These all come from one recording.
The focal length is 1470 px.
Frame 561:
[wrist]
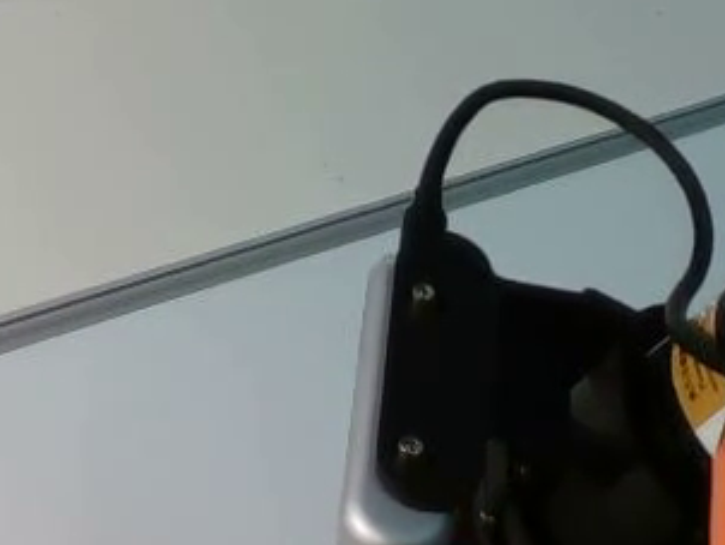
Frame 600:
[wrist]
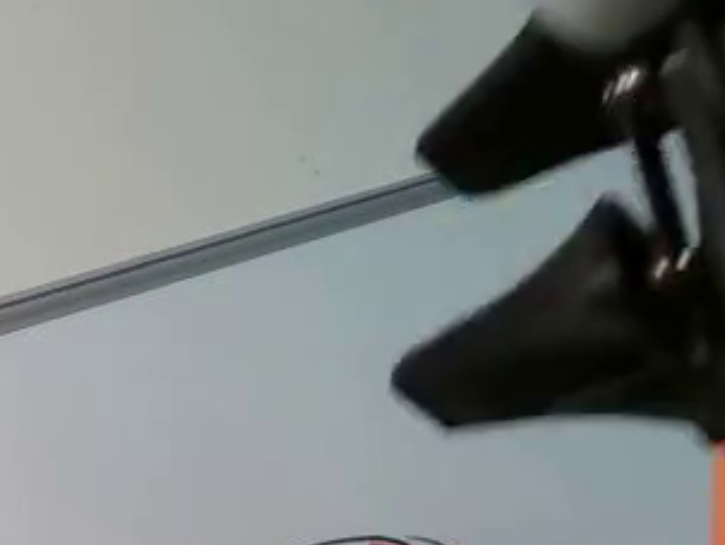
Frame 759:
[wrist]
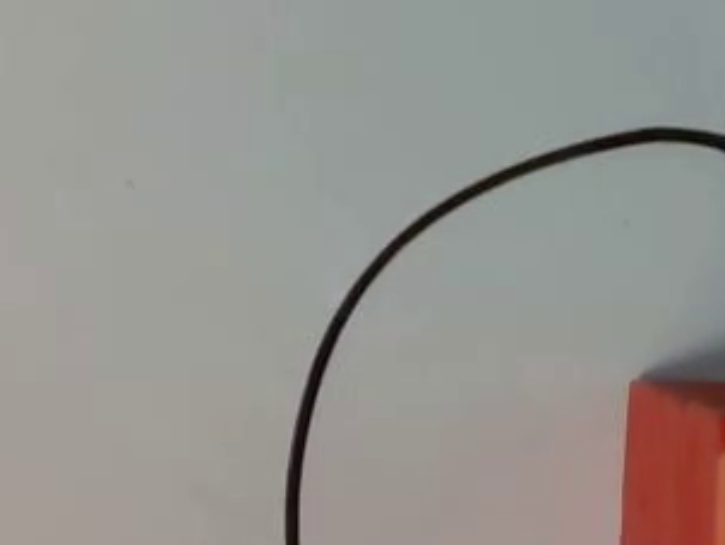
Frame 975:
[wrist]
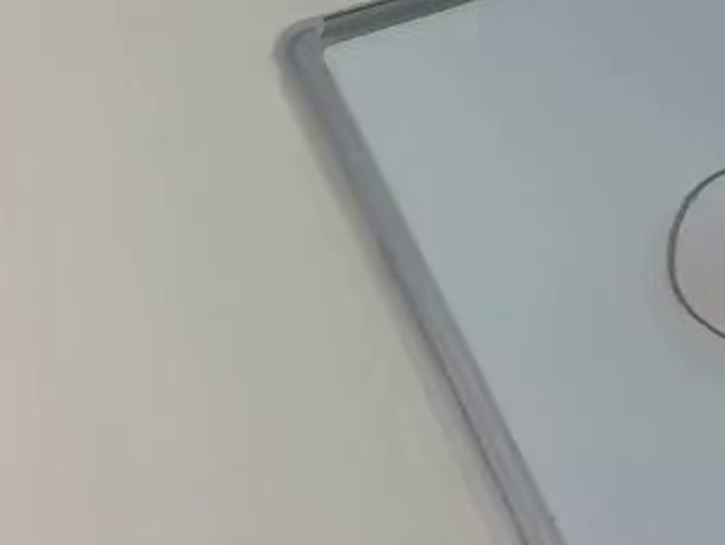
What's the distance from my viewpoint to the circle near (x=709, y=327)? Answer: 18 in
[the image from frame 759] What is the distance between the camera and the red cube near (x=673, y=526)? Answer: 6 in
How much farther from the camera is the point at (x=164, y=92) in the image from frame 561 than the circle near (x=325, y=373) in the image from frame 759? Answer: 19 in
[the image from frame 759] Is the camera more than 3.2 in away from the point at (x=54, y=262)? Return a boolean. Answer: true
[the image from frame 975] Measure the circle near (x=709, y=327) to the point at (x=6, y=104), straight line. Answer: 12 in
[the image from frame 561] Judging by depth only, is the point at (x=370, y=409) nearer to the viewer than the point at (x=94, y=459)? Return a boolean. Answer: true
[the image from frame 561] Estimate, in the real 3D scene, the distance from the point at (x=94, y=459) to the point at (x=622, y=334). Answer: 9 in
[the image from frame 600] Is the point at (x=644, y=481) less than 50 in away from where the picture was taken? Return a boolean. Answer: true
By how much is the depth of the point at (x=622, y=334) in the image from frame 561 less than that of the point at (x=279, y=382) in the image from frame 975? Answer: 5 in
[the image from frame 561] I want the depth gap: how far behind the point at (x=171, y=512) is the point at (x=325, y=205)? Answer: 4 in
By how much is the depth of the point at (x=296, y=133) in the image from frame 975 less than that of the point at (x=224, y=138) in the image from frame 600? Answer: 3 in
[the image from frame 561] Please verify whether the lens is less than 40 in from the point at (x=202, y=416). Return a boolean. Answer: true
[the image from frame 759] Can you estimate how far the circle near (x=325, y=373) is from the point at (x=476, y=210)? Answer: 1 in
